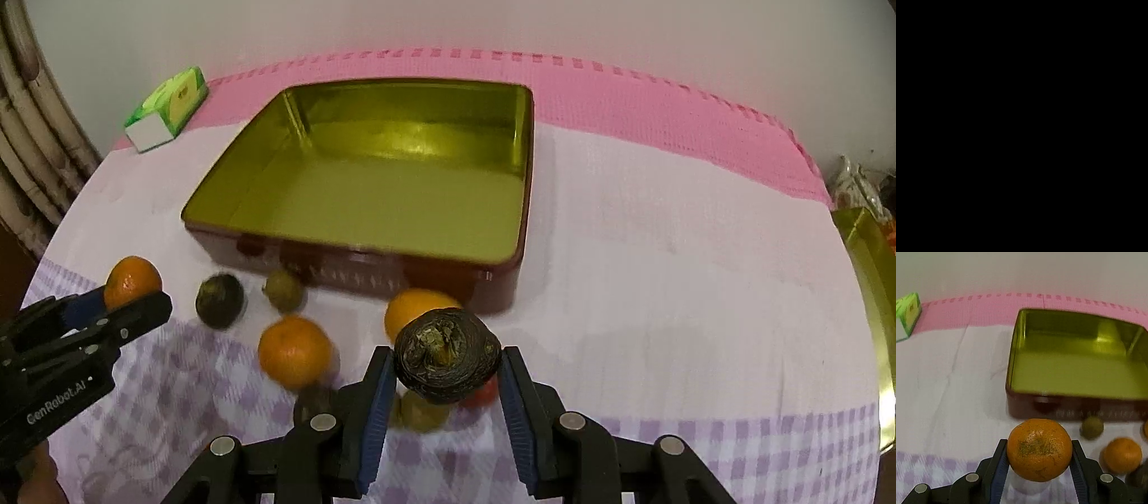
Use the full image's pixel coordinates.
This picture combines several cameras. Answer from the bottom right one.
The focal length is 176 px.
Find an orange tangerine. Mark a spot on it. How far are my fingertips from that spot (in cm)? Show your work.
Where the fingertips would meet: at (1037, 443), depth ≈ 13.1 cm
Orange tangerine: at (1039, 450), depth ≈ 9.6 cm
Ahead = object depth - fingertip depth = 9.6 - 13.1 = -3.5 cm
Right of the fingertips ≈ 0.1 cm
Down from the fingertips ≈ -0.5 cm
Total distance = sqrt(ahead^2 + right^2 + down^2) = sqrt((-3.5)^2 + 0.1^2 + (-0.5)^2) = 3.5 cm
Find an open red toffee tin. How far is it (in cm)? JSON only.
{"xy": [1090, 359], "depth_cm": 27.1}
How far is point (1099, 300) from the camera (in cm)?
40.7
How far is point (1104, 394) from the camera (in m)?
0.232
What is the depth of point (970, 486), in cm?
6.9
